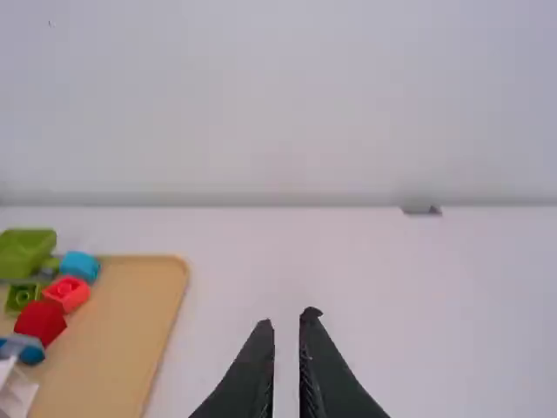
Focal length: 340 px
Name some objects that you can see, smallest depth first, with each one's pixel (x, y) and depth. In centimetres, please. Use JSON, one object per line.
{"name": "blue toy block", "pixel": [30, 351], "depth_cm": 31.3}
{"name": "tan plastic tray", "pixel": [104, 364], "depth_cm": 31.5}
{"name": "red toy block", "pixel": [44, 320], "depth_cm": 33.1}
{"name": "red toy block", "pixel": [70, 292], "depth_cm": 37.2}
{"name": "green toy block", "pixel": [19, 295], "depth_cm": 38.2}
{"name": "green toy block", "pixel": [23, 252], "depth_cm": 40.0}
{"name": "blue toy block", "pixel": [84, 266], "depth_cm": 40.7}

